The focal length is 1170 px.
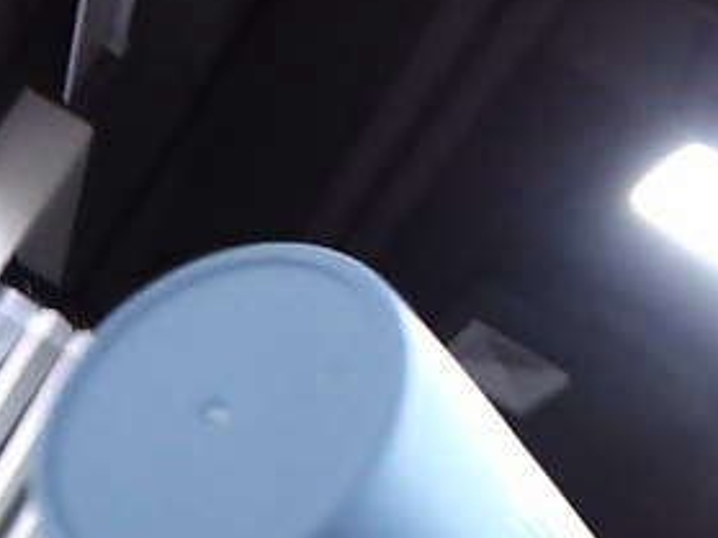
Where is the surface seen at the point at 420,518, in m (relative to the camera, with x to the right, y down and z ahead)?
(0.009, 0.038, 0.175)

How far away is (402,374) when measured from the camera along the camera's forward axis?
0.597 feet

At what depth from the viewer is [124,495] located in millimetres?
184

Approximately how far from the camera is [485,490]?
0.612ft

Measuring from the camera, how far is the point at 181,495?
7.10 inches

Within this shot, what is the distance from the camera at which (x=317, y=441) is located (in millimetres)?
178

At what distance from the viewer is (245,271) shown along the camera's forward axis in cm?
20.8

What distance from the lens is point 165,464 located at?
18.6cm

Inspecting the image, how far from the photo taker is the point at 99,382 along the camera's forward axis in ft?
0.665

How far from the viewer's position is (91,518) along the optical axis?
0.599 ft

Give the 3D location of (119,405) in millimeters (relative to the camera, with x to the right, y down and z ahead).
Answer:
(-41, 23, 197)
